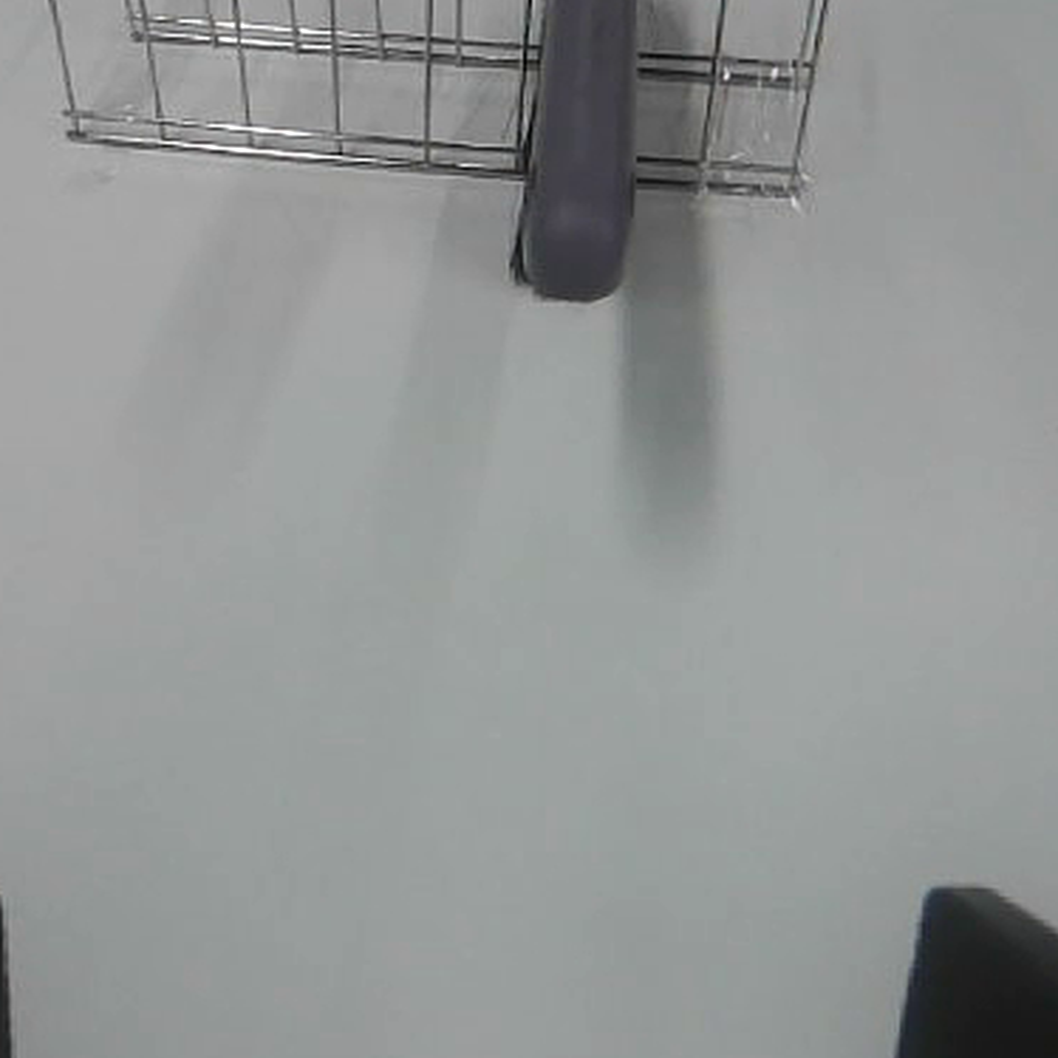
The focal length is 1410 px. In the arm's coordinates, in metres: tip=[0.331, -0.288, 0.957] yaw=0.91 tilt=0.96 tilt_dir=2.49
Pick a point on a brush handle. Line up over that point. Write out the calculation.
Brush handle: at (575, 137)
Going straight down, the gripper lands: below the image
Gap right in the image ≈ 0.035 m
Gap up in the image ≈ 0.271 m
Image right, in the arm's axes = (cos(yaw), sin(yaw)) = (cos(0.91), sin(0.91)) = (0.614, 0.790)
Image up, in the arm's axes = (-sin(yaw), cos(yaw)) = (-0.790, 0.614)
Move = gap right × image right + gap up × image up = 0.035 × (0.614, 0.790) + 0.271 × (-0.790, 0.614) = (-0.193, 0.194) m
New position = tip + move = (0.331, -0.288) + (-0.193, 0.194) = (0.138, -0.094) m
Length of the move = √((-0.193)² + 0.194²) = 0.274 m
Already lined up (within 0.02 m)? 0.274 ≥ 0.02, so no
